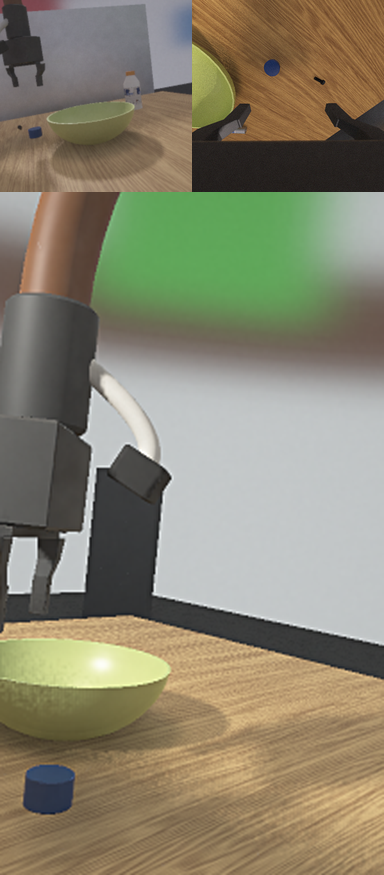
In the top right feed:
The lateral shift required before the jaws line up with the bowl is 7.6 inches to the left.
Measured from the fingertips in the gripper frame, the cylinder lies 1.3 inches to the left, 1.1 inches up and 4.1 inches forward.
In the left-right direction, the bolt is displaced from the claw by 3.1 inches to the right.
